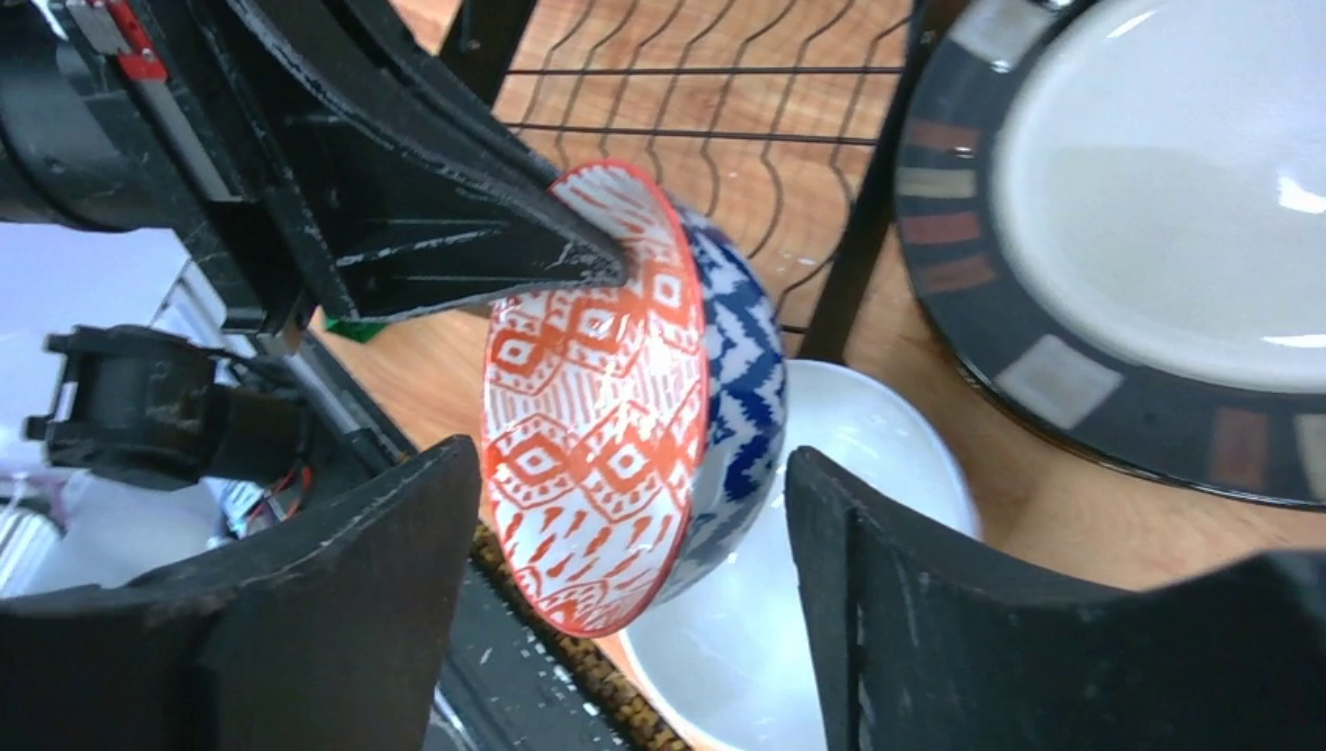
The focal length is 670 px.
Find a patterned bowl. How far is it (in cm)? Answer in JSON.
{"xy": [743, 343], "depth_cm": 13.7}
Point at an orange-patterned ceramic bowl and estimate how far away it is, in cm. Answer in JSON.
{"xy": [596, 366], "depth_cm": 21.4}
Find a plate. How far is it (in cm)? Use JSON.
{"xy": [1112, 160], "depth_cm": 22.7}
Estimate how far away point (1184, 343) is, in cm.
20.1
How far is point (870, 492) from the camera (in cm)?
11.0
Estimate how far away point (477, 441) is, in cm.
40.0
